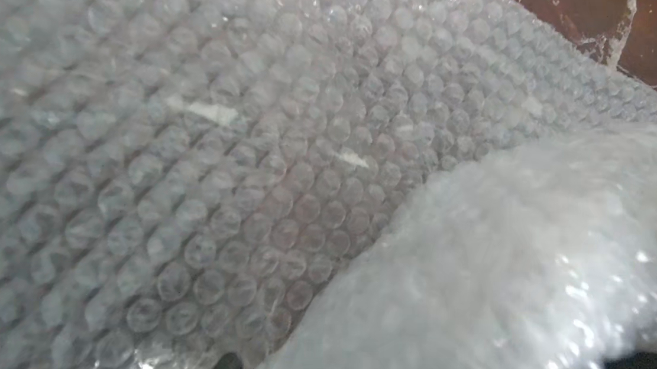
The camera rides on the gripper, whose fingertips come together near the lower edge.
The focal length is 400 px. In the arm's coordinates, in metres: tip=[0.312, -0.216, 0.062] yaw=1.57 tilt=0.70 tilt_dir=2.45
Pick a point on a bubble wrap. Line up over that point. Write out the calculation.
Bubble wrap: pixel (138, 79)
Spot straight below the gripper: (292, 305)
Gap right in the picture ≈ -0.049 m
Gap up in the picture ≈ 0.069 m
Picture right, in the arm's axes = (cos(yaw), sin(yaw)) = (cos(1.57), sin(1.57)) = (0.001, 1.000)
Picture up, in the arm's axes = (-sin(yaw), cos(yaw)) = (-1.000, 0.001)
Move = gap right * picture right + gap up * picture up = -0.049 * (0.001, 1.000) + 0.069 * (-1.000, 0.001) = (-0.069, -0.049) m
Goal = tip + move = (0.312, -0.216) + (-0.069, -0.049) = (0.243, -0.265) m
Distance to move = sqrt((-0.069)^2 + (-0.049)^2) = 0.085 m
Already lined up (within 0.02 m)? 0.085 >= 0.02, so no
